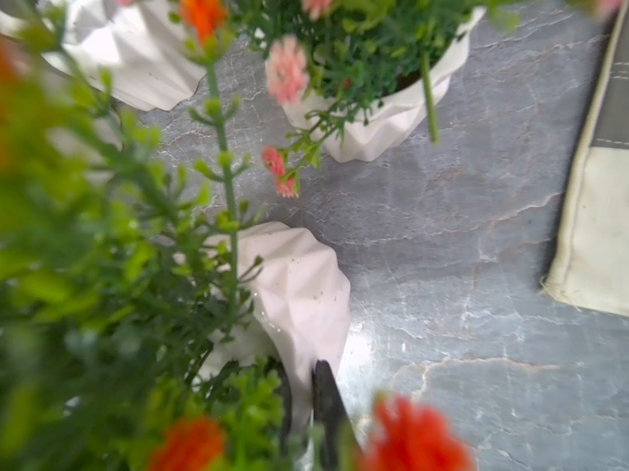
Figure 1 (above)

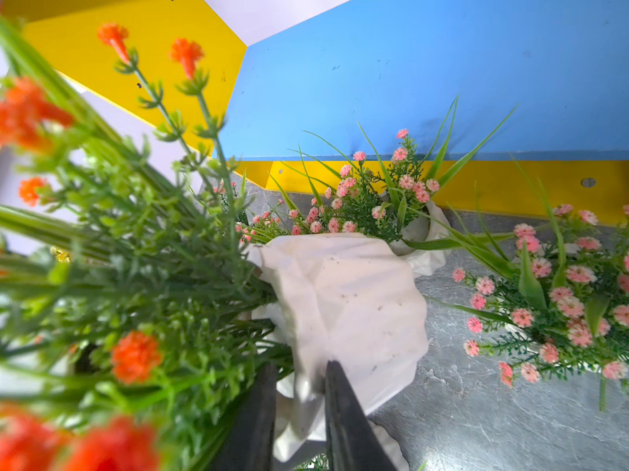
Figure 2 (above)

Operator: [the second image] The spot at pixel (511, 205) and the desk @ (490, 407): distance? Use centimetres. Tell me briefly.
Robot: About 19.7 cm.
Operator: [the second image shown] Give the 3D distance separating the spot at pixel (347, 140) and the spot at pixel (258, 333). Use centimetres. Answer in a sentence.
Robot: It's about 21.9 cm.
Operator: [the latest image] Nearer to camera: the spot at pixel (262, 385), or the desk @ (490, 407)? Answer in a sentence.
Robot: The spot at pixel (262, 385) is closest.
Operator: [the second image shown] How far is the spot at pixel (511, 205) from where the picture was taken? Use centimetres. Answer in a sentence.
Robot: It's roughly 30.2 cm from the lens.
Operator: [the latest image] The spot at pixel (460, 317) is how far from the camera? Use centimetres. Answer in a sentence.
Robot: Its depth is about 31.2 cm.
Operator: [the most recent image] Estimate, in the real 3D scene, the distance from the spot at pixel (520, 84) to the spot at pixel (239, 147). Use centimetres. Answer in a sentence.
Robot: It comes to 31.8 cm.
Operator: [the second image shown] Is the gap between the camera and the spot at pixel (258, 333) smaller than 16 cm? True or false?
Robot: true
